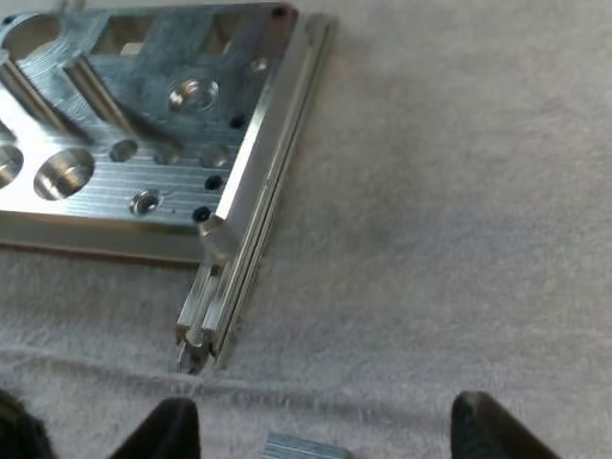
The spot at pixel (84, 84) closer than the spot at pixel (588, 292)?
(A) No (B) Yes
A
The spot at pixel (387, 16) closer than the spot at pixel (172, 184)?
(A) Yes (B) No
B
Estimate the distance from the camera to the spot at pixel (425, 254).
(A) 350 centimetres (B) 83 centimetres (C) 41 centimetres (D) 171 centimetres
C
Camera distance of the spot at pixel (14, 82)?
(A) 45 centimetres (B) 97 centimetres
A
the depth at the spot at pixel (113, 216)?
(A) 16 centimetres (B) 10 centimetres (C) 41 centimetres (D) 26 centimetres
C
Roughly how far is the spot at pixel (387, 16) from the spot at pixel (14, 82) in the actual scene?
(A) 26 centimetres (B) 48 centimetres
A
how far the spot at pixel (425, 254) from the spot at pixel (84, 84)
(A) 5 centimetres (B) 11 centimetres (C) 3 centimetres (D) 22 centimetres
D
